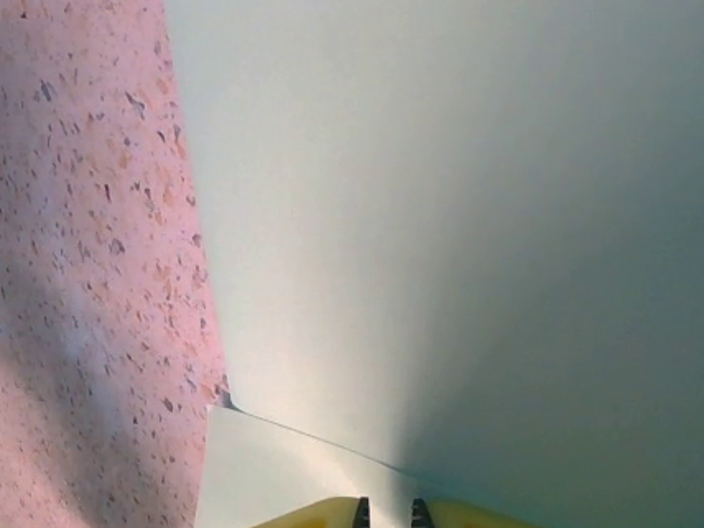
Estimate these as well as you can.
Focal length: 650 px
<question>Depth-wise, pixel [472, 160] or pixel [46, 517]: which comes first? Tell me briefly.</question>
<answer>The nearer to the camera, of pixel [472, 160] and pixel [46, 517], is pixel [472, 160].</answer>
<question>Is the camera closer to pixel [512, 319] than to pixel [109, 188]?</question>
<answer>yes</answer>
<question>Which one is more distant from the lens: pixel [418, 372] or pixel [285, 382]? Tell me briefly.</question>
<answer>Of pixel [418, 372] and pixel [285, 382], the more distant from the viewpoint is pixel [285, 382].</answer>
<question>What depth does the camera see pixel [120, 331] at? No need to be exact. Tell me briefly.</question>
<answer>Measured from the camera, pixel [120, 331] is 15 cm away.</answer>
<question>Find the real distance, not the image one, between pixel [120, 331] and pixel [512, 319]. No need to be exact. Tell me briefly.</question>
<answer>Pixel [120, 331] and pixel [512, 319] sit about 11 cm from each other.</answer>
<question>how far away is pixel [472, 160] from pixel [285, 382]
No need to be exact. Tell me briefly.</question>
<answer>From pixel [285, 382] to pixel [472, 160] it is 5 cm.</answer>
